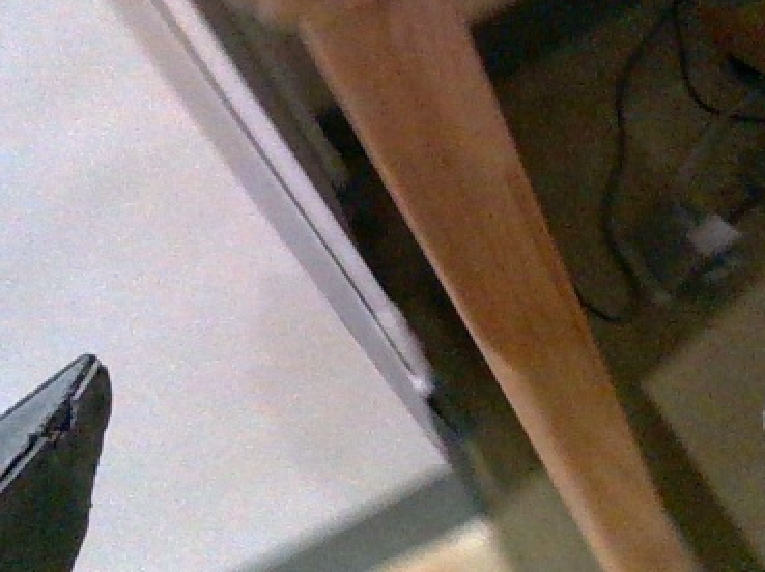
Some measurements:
> Which direction along each gripper axis, and how far, to get the fingertips on the table leg near (399, 61)? Report lengths in cm.
0.0 left / 0.1 up / 11.9 forward
